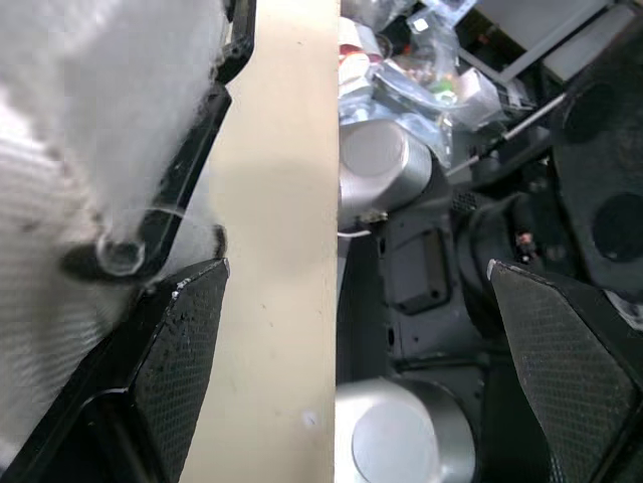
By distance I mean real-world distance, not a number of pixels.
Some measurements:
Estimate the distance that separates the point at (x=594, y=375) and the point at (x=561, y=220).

173 millimeters

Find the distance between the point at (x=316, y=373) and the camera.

113 millimeters

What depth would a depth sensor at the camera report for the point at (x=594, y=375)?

63 millimeters

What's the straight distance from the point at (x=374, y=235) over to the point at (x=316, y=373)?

254 millimeters

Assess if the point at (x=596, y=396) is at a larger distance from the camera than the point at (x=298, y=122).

no

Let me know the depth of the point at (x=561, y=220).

211 millimeters

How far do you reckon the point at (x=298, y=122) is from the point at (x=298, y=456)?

108 millimeters

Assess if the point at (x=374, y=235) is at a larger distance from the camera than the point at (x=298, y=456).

yes

